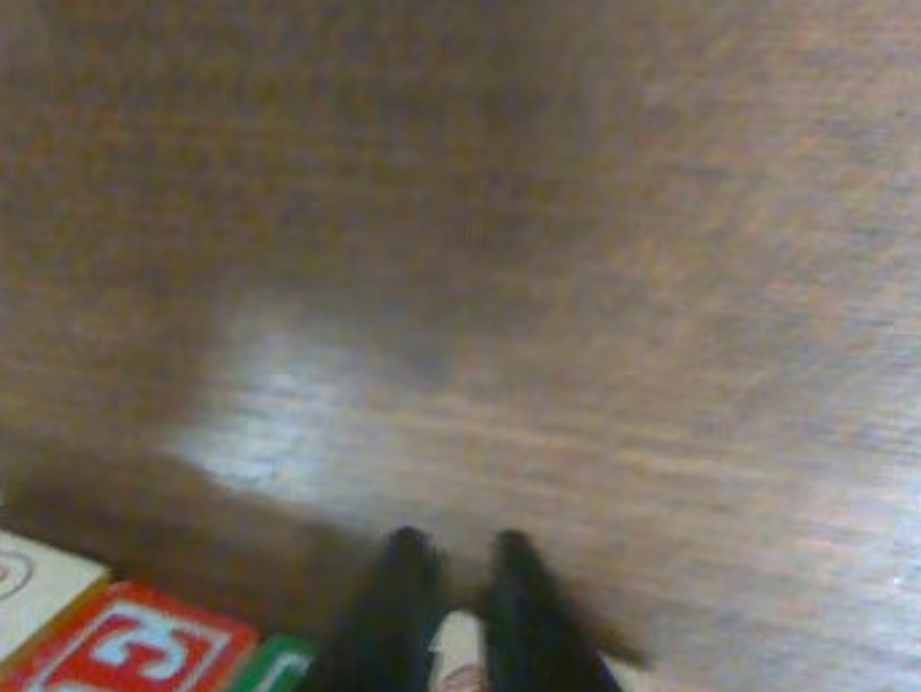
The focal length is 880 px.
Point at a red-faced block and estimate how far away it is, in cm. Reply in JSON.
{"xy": [119, 682], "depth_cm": 13.1}
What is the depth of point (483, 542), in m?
0.13
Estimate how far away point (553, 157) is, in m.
0.11
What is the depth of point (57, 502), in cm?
15.4
